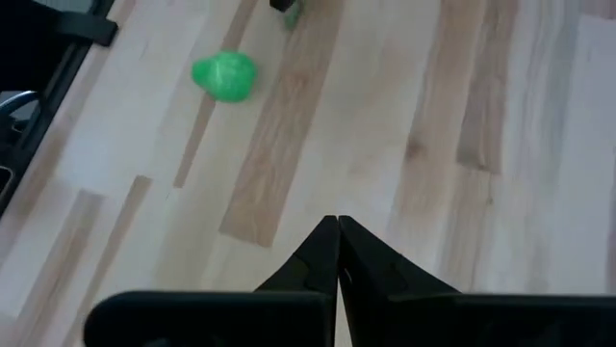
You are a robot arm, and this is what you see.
The z-distance from the camera to the point at column 470, row 223 is 259 mm.
Depth-wise, of the point at column 450, row 218 and the point at column 399, row 37, the nearer is the point at column 450, row 218.
For the point at column 589, row 292 versus the point at column 480, row 14, closer to the camera is the point at column 589, row 292.
